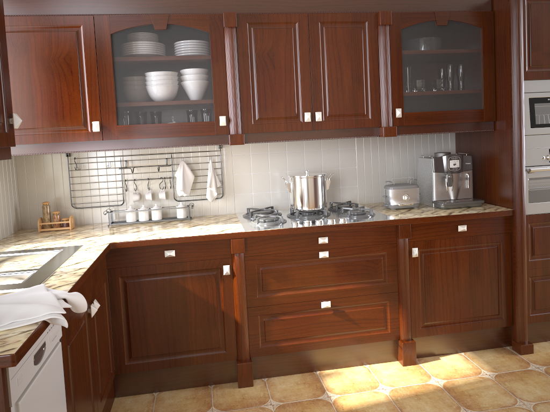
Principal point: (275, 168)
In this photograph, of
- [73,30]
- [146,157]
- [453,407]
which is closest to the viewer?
[453,407]

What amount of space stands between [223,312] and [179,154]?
1016mm

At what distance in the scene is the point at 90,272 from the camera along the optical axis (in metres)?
1.87

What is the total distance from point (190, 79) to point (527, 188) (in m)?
1.98

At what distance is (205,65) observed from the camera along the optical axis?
249cm

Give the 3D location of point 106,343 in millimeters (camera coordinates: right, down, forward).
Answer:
(-790, 822, 2220)

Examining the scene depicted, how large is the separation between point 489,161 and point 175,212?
6.36 ft

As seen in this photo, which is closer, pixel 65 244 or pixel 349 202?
pixel 65 244

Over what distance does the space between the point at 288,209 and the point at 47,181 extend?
147 centimetres

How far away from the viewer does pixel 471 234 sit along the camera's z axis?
104 inches

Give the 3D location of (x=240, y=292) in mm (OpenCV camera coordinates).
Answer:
(-175, 637, 2437)

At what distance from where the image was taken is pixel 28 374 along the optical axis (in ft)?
4.12

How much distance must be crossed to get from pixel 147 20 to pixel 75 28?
1.17 feet

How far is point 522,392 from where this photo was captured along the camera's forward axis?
2275 millimetres

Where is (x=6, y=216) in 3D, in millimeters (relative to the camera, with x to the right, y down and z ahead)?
(-1480, 267, 2619)

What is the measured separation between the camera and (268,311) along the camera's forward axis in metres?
2.49

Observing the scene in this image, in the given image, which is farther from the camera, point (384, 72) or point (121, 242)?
point (384, 72)

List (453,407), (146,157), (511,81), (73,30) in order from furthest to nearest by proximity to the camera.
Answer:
(146,157)
(511,81)
(73,30)
(453,407)

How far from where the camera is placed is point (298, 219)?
8.81 ft

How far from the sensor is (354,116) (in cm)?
264

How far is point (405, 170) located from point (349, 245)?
89 cm

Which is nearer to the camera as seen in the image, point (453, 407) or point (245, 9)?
point (453, 407)

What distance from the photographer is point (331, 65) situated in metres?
2.59
